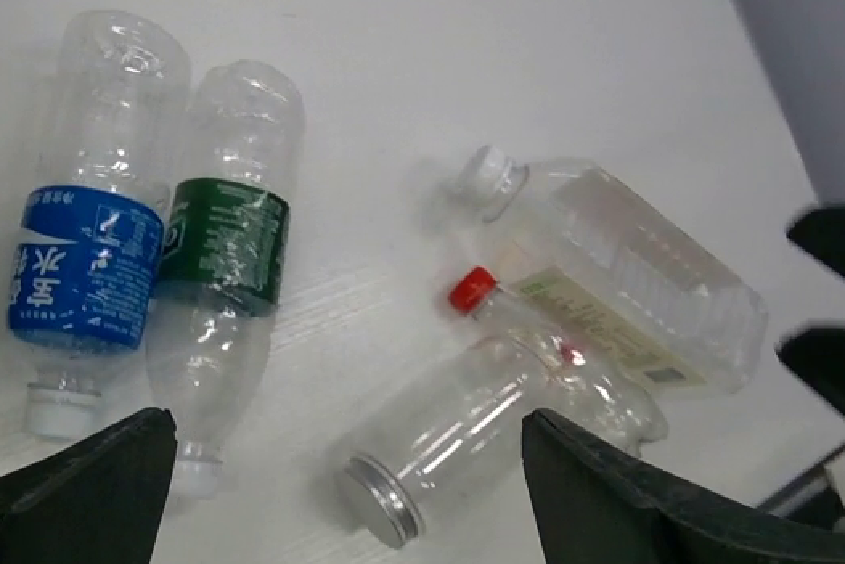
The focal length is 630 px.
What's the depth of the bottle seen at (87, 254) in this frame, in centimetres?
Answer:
The distance between the lens and the bottle seen at (87, 254) is 28.0 cm.
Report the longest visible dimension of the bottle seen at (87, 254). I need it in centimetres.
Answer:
From one end to the other, the bottle seen at (87, 254) is roughly 21.2 cm.
